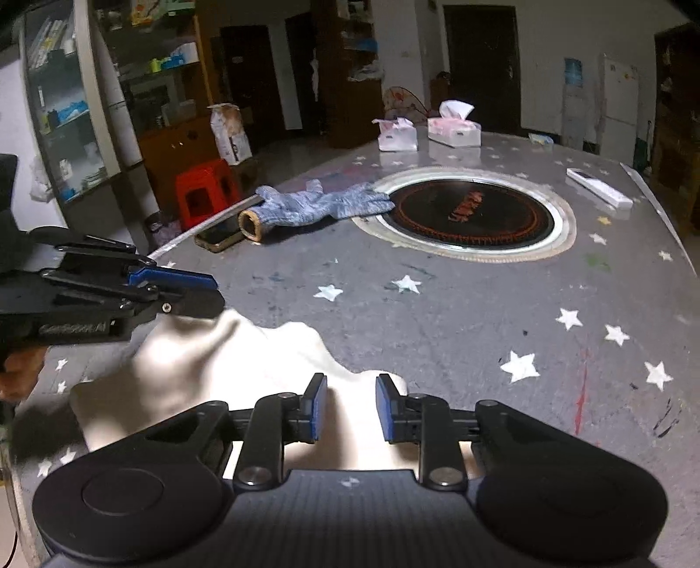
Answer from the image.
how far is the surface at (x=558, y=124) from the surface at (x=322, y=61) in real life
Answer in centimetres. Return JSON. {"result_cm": 322.3}
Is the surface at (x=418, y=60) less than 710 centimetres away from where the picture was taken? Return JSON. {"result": true}
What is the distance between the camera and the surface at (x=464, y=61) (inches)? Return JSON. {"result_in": 134.6}
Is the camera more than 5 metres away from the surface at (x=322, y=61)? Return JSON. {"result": false}
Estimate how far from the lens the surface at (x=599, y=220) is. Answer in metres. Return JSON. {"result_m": 0.346}
